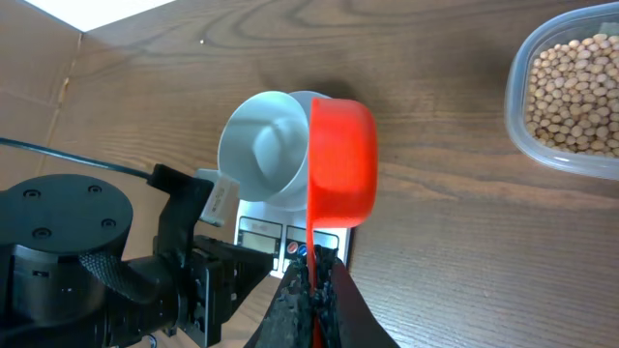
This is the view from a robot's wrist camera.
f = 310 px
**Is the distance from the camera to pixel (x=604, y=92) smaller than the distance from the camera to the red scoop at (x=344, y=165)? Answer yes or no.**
No

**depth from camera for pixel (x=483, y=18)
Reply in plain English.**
Looking through the camera, pixel (x=483, y=18) is about 32 cm away.

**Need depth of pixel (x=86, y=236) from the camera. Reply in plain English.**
Pixel (x=86, y=236) has a depth from the camera of 15 cm.

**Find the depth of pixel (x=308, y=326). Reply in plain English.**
In camera coordinates, pixel (x=308, y=326) has a depth of 6 cm.

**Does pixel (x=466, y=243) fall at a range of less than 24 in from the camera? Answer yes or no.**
Yes

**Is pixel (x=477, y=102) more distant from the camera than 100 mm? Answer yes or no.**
Yes

